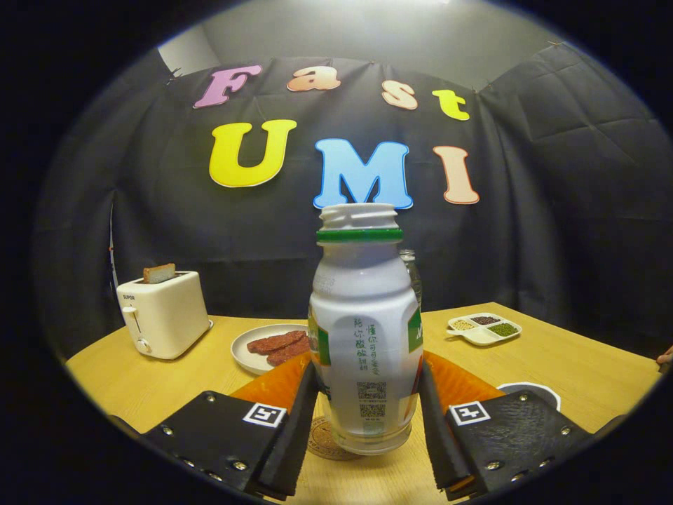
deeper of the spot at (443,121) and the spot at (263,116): the spot at (443,121)
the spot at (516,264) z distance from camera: 0.753 m
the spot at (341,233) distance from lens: 0.092 m
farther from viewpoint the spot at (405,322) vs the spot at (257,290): the spot at (257,290)
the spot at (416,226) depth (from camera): 0.783 m
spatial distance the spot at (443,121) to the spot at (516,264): 0.817 m
